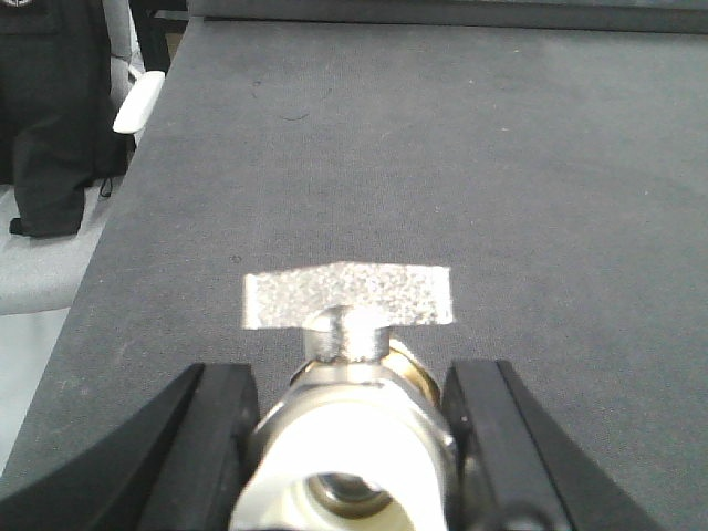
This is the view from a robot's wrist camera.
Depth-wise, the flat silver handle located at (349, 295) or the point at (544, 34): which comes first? flat silver handle located at (349, 295)
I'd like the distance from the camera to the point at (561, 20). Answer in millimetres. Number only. 884
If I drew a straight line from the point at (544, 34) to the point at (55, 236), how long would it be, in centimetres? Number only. 91.4
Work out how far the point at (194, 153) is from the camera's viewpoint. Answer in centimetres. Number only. 62.9
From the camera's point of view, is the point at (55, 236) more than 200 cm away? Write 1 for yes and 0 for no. 0
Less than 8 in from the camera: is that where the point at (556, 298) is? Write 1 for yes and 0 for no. 0
